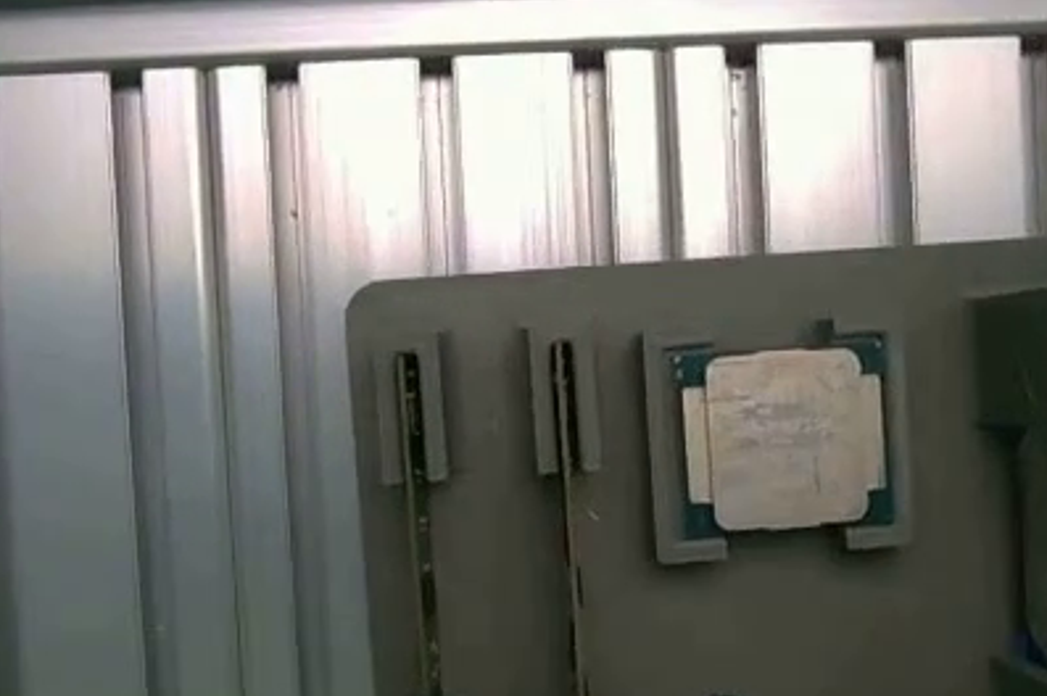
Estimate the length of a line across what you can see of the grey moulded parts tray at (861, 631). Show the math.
Actual span ≈ 16.6 cm
Edges: (376, 655), (1018, 613)
Span in pixels = √((1018 − 376)² + (655 − 613)²) = 643 px
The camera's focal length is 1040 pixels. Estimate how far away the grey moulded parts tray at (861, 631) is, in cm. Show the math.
Depth = focal length × actual span ÷ span in pixels = 1040 × 16.6 ÷ 643 = 26.8 cm
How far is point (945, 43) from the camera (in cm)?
27.2
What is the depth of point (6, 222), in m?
0.27
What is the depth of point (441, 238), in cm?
27.2
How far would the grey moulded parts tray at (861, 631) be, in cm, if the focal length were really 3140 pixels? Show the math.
Depth = focal length × actual span ÷ span in pixels = 3140 × 16.6 ÷ 643 = 81.1 cm
